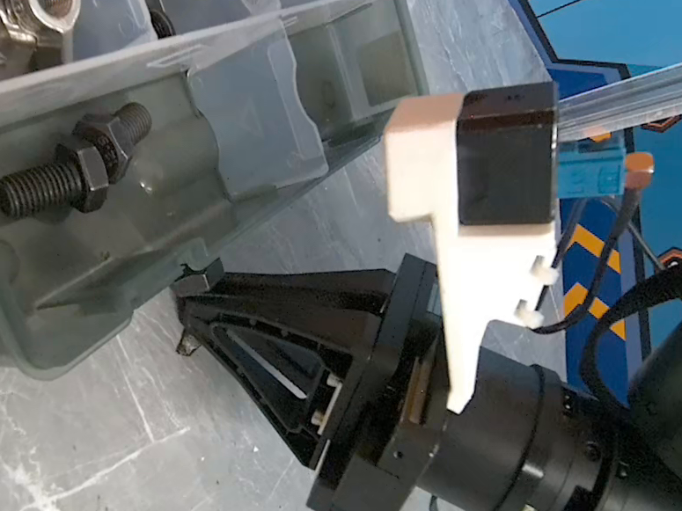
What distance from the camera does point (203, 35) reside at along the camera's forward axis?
195 mm

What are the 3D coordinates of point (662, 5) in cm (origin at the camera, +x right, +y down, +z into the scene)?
(34.2, -25.5, 76.9)

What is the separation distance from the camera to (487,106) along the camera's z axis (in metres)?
0.173

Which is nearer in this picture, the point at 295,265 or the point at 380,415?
the point at 380,415

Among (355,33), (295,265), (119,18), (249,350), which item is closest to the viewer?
(119,18)

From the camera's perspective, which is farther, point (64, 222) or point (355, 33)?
point (355, 33)

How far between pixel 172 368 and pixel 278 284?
5.6cm

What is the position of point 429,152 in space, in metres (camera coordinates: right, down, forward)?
(0.022, -0.026, 0.173)

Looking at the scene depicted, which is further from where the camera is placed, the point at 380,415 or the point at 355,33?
the point at 355,33

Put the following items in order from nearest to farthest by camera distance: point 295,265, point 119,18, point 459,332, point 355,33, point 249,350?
point 119,18 < point 459,332 < point 249,350 < point 295,265 < point 355,33

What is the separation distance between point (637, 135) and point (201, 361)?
807mm

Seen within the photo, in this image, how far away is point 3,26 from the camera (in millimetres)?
165

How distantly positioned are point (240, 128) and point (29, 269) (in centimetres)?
11.3

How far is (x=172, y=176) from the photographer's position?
25.0 cm

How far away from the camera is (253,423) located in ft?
0.911

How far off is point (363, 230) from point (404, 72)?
9.1 cm

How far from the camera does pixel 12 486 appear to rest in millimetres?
172

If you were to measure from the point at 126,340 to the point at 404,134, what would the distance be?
0.415ft

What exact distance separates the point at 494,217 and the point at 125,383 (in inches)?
5.56

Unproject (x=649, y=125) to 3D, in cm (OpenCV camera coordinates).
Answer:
(39.0, -15.6, 89.9)

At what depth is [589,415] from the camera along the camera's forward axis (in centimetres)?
22.5

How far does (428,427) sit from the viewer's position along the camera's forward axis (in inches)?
7.45

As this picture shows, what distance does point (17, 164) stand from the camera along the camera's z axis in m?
0.188
